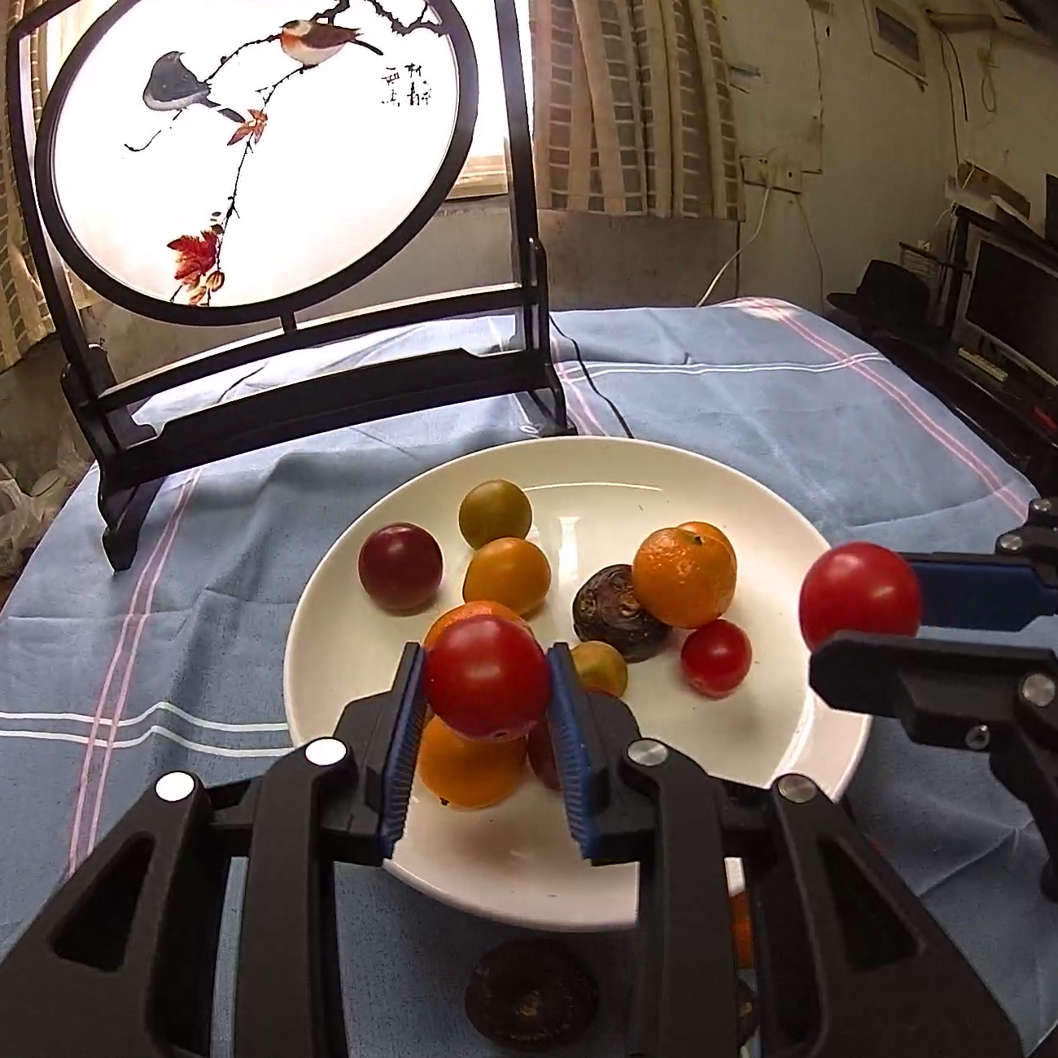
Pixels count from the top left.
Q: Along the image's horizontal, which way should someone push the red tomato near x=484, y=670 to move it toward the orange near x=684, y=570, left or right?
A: right
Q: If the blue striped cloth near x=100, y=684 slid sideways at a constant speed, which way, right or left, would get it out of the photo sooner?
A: left
